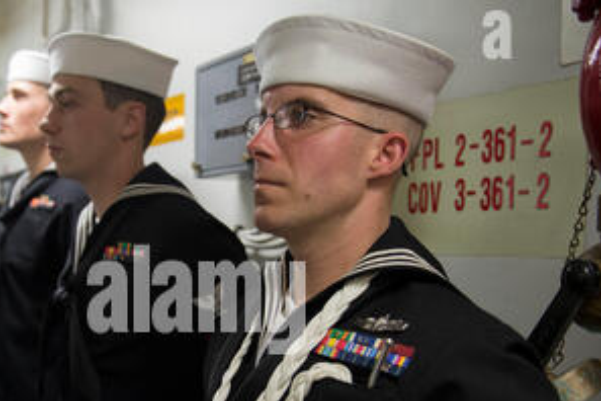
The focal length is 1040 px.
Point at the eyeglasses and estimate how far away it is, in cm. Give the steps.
Pixel: (296, 118)
Opposite edges: (243, 124), (385, 130)
Size in the image = sqrt((385 - 243)**2 + (130 - 124)**2) = 142 px
Actual size ~ 19.2 cm
Distance = focal length * actual size / size in the image = 1040 * 19.2 / 142 = 140.6 cm
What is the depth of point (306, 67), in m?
1.394
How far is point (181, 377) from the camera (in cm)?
187.5
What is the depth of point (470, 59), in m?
1.677
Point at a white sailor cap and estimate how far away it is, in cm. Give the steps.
Pixel: (355, 61)
Opposite edges: (258, 41), (446, 79)
Size in the image = sqrt((446 - 258)**2 + (79 - 41)**2) = 192 px
Actual size ~ 25.8 cm
Distance = focal length * actual size / size in the image = 1040 * 25.8 / 192 = 139.8 cm
